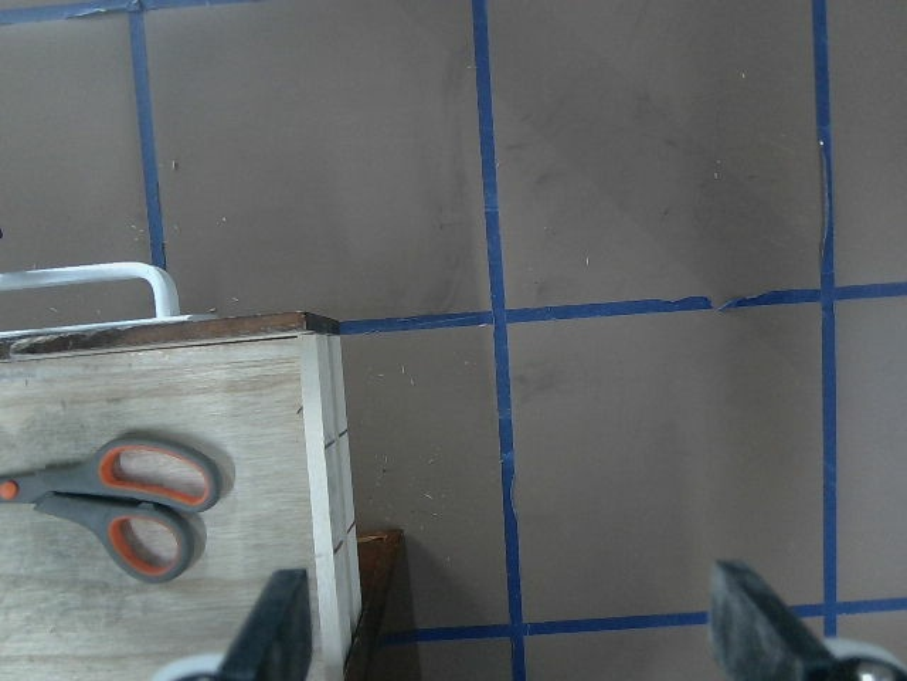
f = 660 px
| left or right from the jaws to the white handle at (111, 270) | left |
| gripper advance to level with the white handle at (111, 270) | 7 in |
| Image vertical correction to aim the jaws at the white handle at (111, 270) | up |
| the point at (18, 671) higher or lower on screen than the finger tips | lower |
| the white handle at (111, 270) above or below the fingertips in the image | above |
